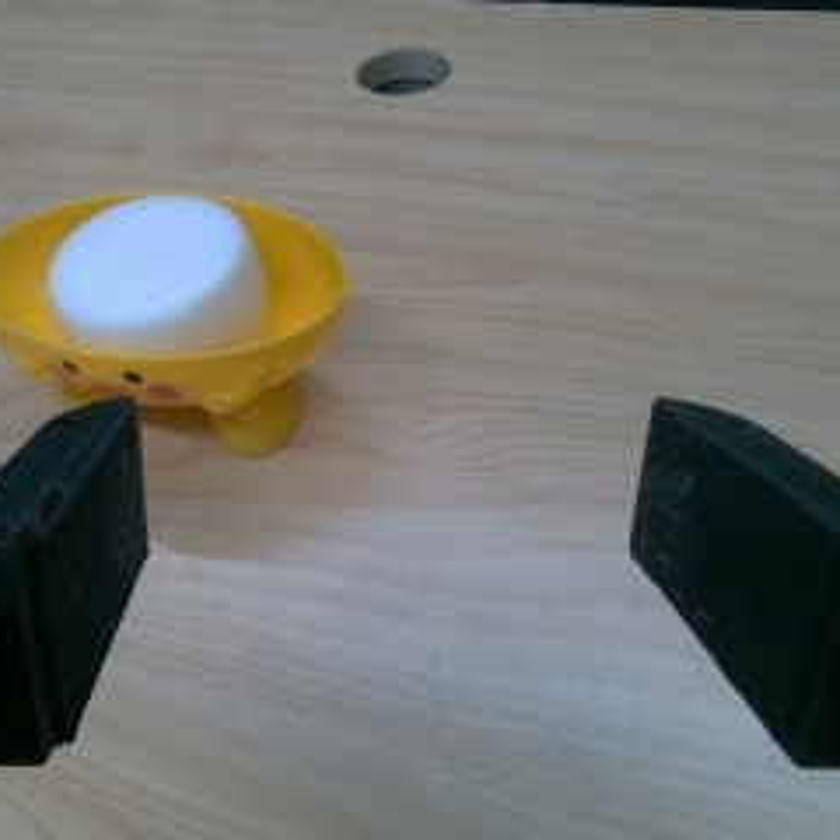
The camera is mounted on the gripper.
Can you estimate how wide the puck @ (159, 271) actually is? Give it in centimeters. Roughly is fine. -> 6 cm
